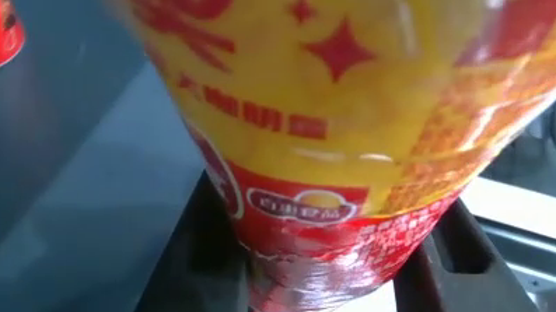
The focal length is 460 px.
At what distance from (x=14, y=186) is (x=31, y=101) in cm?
6.3

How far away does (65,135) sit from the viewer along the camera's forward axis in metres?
0.276

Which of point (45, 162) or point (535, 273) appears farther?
point (535, 273)

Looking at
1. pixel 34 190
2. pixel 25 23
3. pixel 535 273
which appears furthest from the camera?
pixel 535 273

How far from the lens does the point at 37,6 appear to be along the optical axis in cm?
33.5

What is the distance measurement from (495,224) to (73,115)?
0.371m

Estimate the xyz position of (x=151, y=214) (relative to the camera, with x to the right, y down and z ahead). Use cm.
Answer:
(-7.1, 3.3, 25.7)

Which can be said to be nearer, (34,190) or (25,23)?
(34,190)

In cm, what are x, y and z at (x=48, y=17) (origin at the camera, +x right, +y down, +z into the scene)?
(-16.6, -10.1, 33.1)

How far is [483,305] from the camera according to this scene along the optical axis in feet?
0.243

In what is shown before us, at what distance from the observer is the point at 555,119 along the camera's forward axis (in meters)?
0.505

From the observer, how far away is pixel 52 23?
328mm

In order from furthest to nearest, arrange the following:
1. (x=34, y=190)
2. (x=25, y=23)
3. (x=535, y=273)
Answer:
(x=535, y=273) > (x=25, y=23) > (x=34, y=190)

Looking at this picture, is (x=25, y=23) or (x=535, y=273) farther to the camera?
(x=535, y=273)

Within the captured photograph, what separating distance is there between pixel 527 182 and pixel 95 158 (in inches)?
15.83

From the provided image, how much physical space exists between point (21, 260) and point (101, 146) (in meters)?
0.079

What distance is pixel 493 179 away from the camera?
0.455 m

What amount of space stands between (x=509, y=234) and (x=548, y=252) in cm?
3.7

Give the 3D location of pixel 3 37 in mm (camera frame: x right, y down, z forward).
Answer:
(-176, -76, 292)

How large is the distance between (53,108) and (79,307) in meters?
0.130

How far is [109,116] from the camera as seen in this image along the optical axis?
0.291 m

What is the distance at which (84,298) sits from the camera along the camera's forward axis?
0.223 metres

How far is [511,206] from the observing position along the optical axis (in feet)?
1.435
